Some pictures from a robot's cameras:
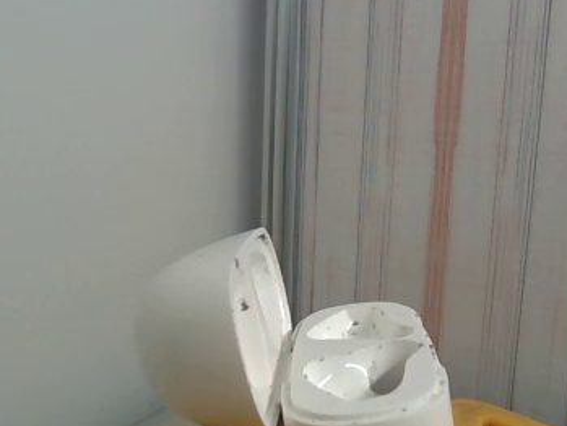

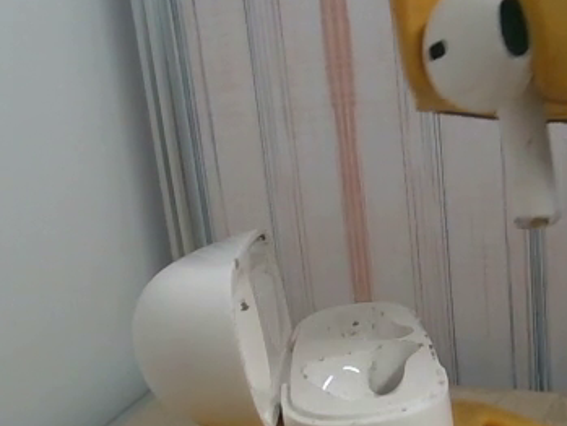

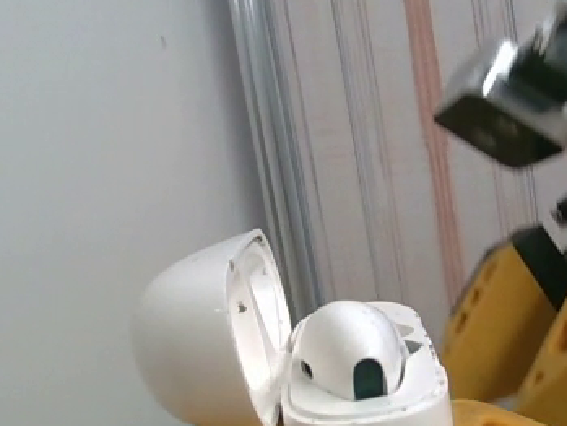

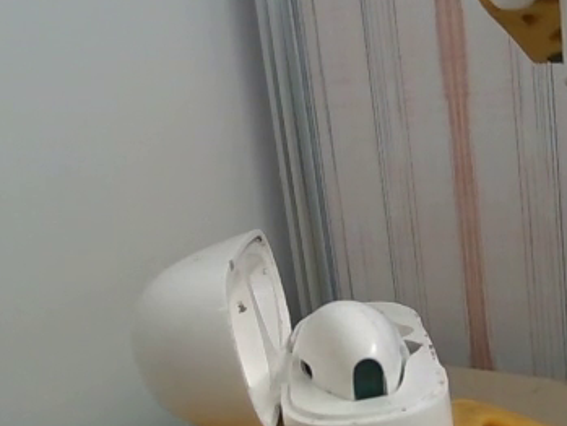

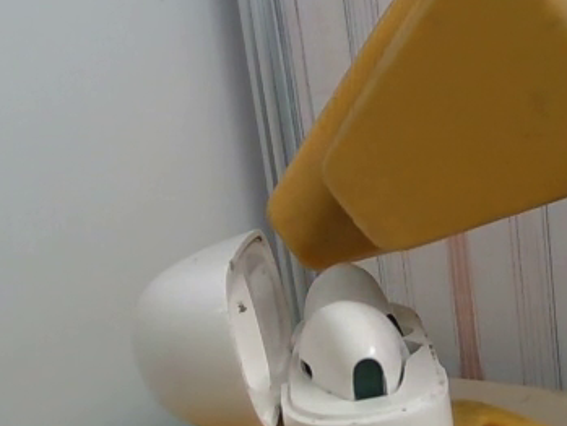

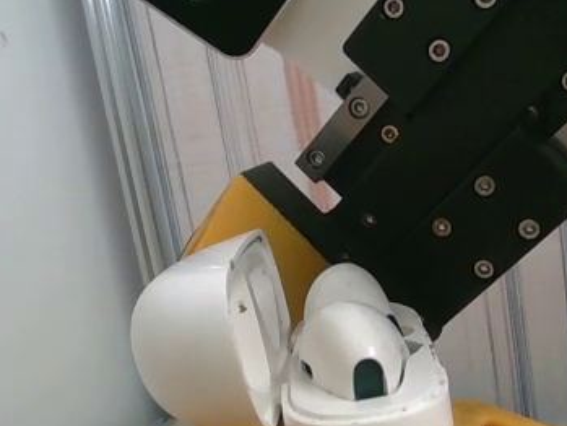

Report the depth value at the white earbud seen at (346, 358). I'd say 2.8in.
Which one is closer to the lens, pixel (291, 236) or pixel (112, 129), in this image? Pixel (291, 236) is the nearer one.
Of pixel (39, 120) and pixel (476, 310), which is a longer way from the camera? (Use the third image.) It's pixel (39, 120).
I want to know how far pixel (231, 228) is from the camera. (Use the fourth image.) About 36.6in from the camera.
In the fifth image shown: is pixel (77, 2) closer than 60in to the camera Yes
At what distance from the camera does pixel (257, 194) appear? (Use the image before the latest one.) Depth: 39.0in.
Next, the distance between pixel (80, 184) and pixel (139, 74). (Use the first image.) Just about 6.0in.
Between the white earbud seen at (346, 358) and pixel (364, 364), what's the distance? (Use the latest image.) About 0.1in.
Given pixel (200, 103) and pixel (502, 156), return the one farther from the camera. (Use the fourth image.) Pixel (200, 103) is the more distant one.
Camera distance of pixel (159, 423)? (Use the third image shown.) I'd say 33.3in.
